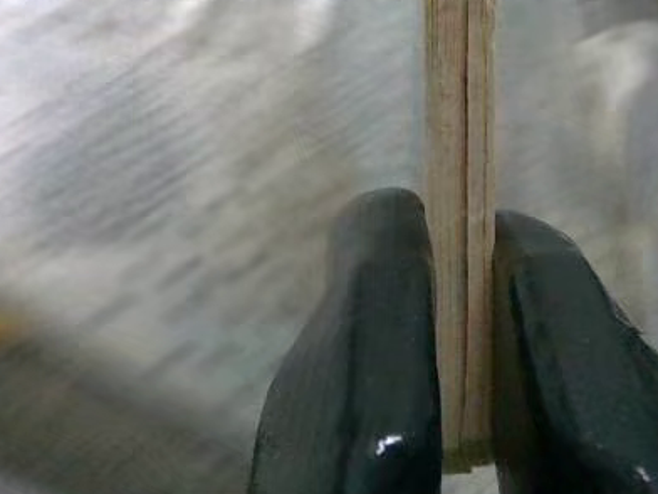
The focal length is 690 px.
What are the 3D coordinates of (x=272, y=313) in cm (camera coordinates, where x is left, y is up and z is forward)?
(2.3, -2.8, 29.8)

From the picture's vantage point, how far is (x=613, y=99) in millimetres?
639

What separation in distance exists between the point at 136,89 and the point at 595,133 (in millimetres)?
484

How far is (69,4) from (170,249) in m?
0.125

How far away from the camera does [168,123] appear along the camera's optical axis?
12.30 inches

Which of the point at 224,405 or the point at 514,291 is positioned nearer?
the point at 514,291

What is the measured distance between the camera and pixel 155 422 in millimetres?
254

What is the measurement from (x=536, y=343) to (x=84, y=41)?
0.289 meters

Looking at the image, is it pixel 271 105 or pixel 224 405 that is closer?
pixel 224 405

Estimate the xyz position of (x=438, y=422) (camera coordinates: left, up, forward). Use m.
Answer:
(-0.010, -0.016, 0.061)

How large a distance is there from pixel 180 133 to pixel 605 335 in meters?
0.272

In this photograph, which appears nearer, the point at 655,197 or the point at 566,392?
the point at 566,392

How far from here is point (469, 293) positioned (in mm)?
83

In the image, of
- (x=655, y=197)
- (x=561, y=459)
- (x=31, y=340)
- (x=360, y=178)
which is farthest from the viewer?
(x=655, y=197)

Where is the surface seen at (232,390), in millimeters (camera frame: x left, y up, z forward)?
(36, -54, 271)

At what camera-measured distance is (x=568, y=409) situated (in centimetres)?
6.0

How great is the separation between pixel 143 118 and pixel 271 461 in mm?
264

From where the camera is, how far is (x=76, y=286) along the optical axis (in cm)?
25.3

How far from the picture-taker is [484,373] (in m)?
0.084

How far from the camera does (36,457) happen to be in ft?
0.828

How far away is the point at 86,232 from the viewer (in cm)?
26.3

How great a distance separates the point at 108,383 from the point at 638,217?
43.0 centimetres

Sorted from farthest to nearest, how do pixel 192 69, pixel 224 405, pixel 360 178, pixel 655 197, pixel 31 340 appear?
pixel 655 197, pixel 360 178, pixel 192 69, pixel 224 405, pixel 31 340
